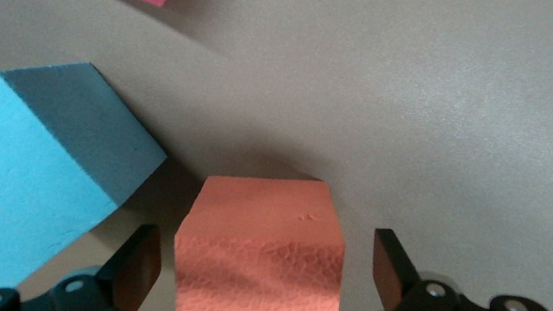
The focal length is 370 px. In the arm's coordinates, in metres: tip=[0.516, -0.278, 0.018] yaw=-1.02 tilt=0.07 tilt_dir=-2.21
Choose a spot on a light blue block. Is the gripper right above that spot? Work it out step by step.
Light blue block: at (57, 163)
Going straight down, the gripper lands at: (267, 246)
Gap right in the picture ≈ -0.068 m
Gap up in the picture ≈ 0.052 m
Picture right, in the arm's axes = (cos(yaw), sin(yaw)) = (cos(-1.02), sin(-1.02)) = (0.523, -0.852)
Picture up, in the arm's axes = (-sin(yaw), cos(yaw)) = (0.852, 0.523)
Move = gap right × picture right + gap up × picture up = -0.068 × (0.523, -0.852) + 0.052 × (0.852, 0.523) = (0.009, 0.085) m
Goal = tip + move = (0.516, -0.278) + (0.009, 0.085) = (0.525, -0.193) m
Length of the move = √(0.009² + 0.085²) = 0.085 m
Lined up (within 0.02 m)? 0.085 ≥ 0.02, so no
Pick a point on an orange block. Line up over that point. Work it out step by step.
Orange block: at (260, 256)
Going straight down, the gripper lands at: (267, 246)
Gap right in the picture ≈ 0.000 m
Gap up in the picture ≈ 0.017 m, after correcting for the viewing angle (in raw pixels, the point is below the landing spot)
Picture right, in the arm's axes = (cos(yaw), sin(yaw)) = (cos(-1.02), sin(-1.02)) = (0.523, -0.852)
Picture up, in the arm's axes = (-sin(yaw), cos(yaw)) = (0.852, 0.523)
Move = gap right × picture right + gap up × picture up = 0.000 × (0.523, -0.852) + 0.017 × (0.852, 0.523) = (0.014, 0.009) m
Goal = tip + move = (0.516, -0.278) + (0.014, 0.009) = (0.530, -0.269) m
Length of the move = √(0.014² + 0.009²) = 0.017 m
Lined up before moving (within 0.02 m)? 0.017 < 0.02, so yes
